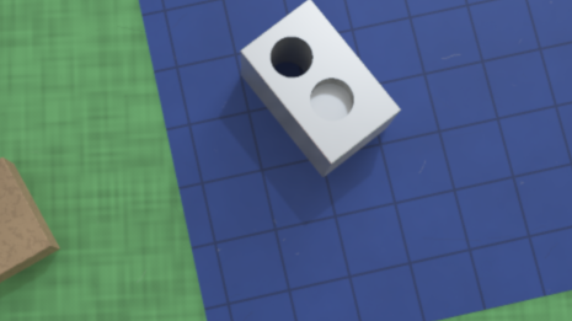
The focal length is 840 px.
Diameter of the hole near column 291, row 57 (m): 0.03
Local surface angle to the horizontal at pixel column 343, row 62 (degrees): 0
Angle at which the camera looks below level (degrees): 80
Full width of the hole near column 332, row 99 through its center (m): 0.03
